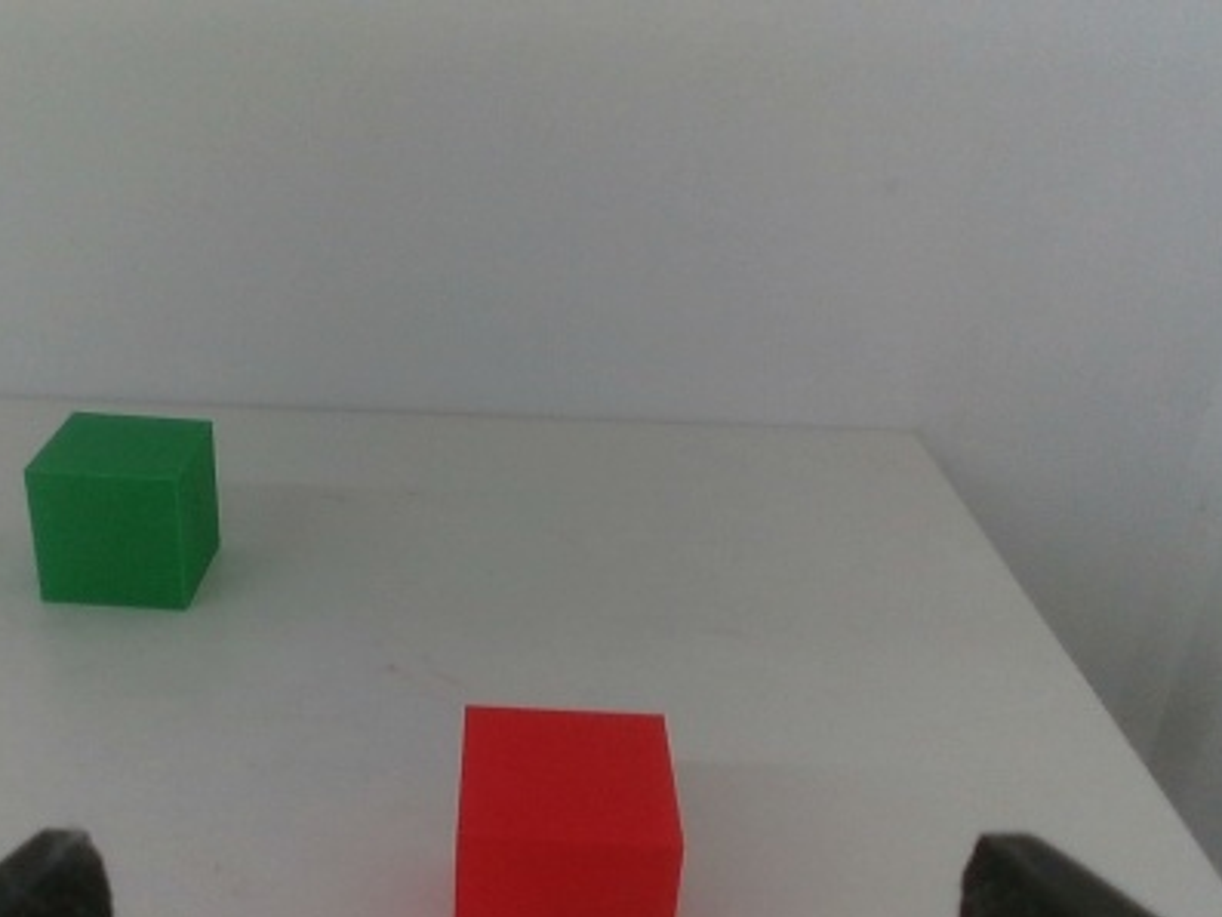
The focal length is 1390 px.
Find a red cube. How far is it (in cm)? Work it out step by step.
Location: (564, 853)
Opposite edges: (455, 852), (680, 863)
Span in the image = √((680 - 455)² + (863 - 852)²) = 225 px
Physical span ≈ 4.9 cm
Depth = focal length · physical span / span in the image = 1390 · 4.9 / 225 = 30.3 cm
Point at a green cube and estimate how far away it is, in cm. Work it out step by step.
Location: (124, 512)
Opposite edges: (121, 416), (121, 607)
Span in the image = 607 - 416 = 191 px
Physical span ≈ 6.9 cm
Depth = focal length · physical span / span in the image = 1390 · 6.9 / 191 = 50.2 cm
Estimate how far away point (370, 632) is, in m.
0.48
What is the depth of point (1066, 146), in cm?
59.1
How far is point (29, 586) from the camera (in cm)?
48.7
